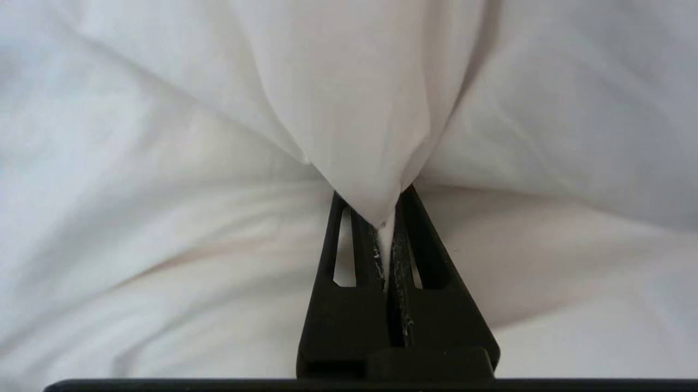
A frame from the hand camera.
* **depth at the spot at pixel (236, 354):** 0.160 meters.
